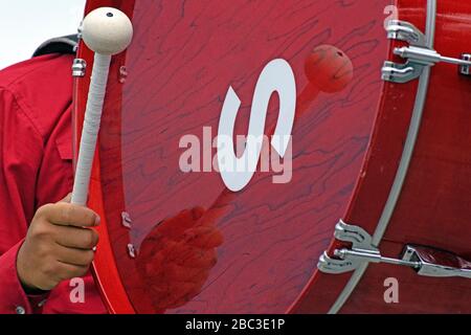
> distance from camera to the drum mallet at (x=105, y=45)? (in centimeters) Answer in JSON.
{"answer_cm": 189.2}
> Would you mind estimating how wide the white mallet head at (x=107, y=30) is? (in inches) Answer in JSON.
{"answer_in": 2.4}
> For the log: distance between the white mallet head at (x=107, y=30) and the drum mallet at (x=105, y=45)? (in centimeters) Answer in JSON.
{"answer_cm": 1.8}
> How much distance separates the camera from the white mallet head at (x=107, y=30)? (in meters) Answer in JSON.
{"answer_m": 1.887}
